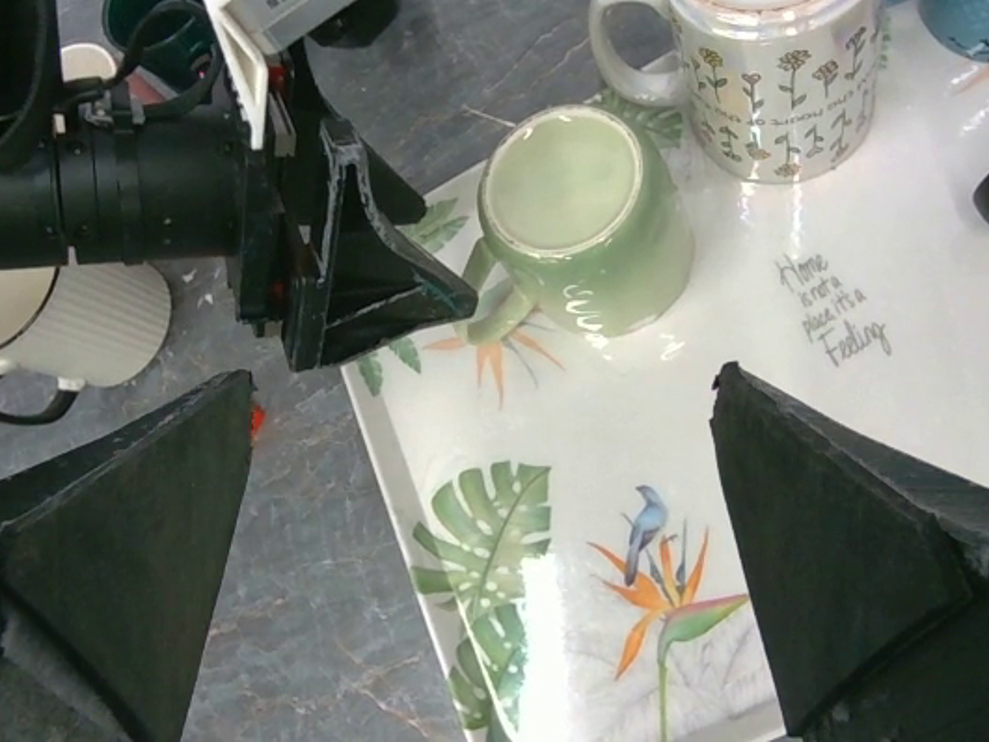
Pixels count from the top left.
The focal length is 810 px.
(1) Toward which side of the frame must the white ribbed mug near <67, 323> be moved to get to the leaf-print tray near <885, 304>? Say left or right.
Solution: right
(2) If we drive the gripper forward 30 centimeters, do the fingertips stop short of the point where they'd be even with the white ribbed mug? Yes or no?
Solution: no
